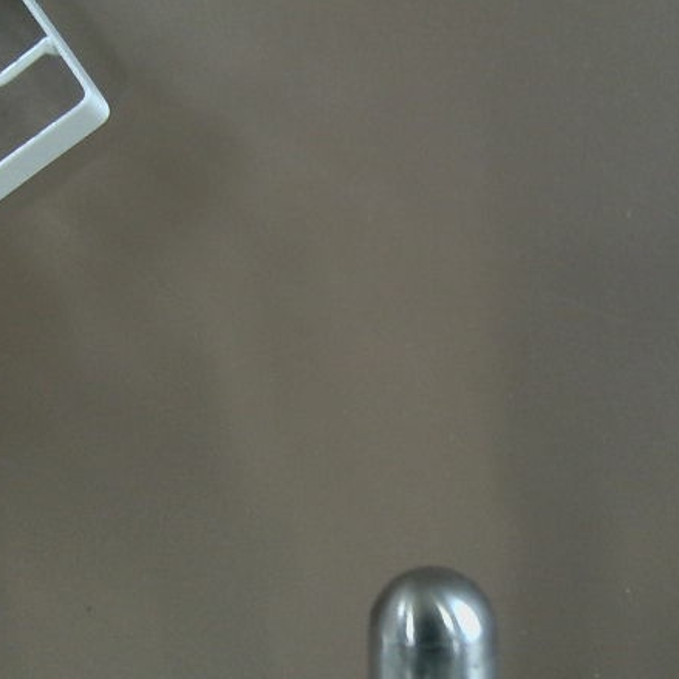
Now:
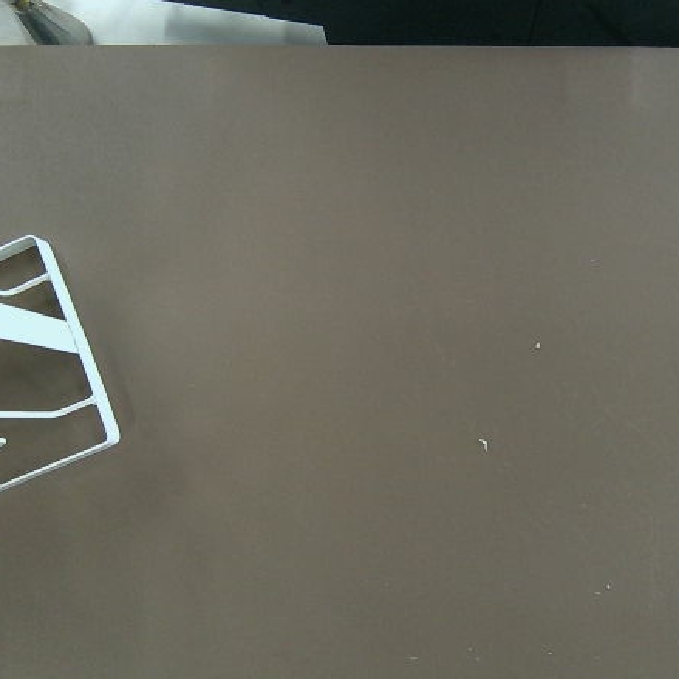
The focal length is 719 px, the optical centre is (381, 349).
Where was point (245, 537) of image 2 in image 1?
[361, 203]
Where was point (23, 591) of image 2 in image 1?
[12, 395]
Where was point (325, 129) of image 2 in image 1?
out of view
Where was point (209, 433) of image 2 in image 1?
[257, 58]
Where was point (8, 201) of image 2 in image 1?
out of view
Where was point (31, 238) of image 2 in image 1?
out of view
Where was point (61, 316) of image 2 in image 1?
out of view
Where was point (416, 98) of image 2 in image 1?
out of view
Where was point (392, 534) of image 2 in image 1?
[611, 127]
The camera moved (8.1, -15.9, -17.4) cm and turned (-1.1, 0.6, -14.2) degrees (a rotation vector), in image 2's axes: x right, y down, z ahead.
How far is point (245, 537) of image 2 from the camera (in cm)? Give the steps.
Same point in image 1: (361, 203)
Lens distortion: small
Without the rotation = (361, 203) rotated by (1.1, -0.6, 14.2) degrees = (392, 187)
Shift in y = 187 - 537 = -350 px
Pixels from centre = 187 - 349 = -162 px
Depth = (focal length × move down - pixels from centre × move ahead) / shift = (719 × (-15.9) - (-162) × (-17.4)) / (-350) = (-11432.1 - 2818.8) / (-350) = -14250.9 / (-350) = 40.7 cm
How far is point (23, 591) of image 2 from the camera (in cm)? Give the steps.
Same point in image 1: (12, 395)
Lens distortion: small
Without the rotation = (12, 395) rotated by (1.1, -0.6, 14.2) degrees = (4, 288)
Shift in y = 288 - 591 = -303 px
Pixels from centre = 288 - 349 = -61 px
Depth = (focal length × move down - pixels from centre × move ahead) / shift = (719 × (-15.9) - (-61) × (-17.4)) / (-303) = (-11432.1 - 1061.4) / (-303) = -12493.5 / (-303) = 41.2 cm
